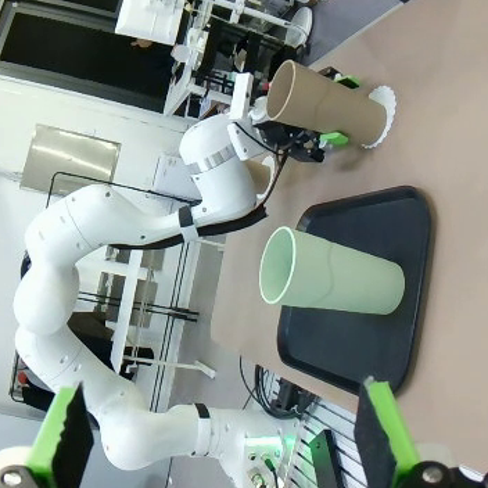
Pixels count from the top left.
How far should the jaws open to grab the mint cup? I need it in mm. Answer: 72 mm
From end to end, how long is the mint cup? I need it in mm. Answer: 175 mm
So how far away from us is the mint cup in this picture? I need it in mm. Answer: 510 mm
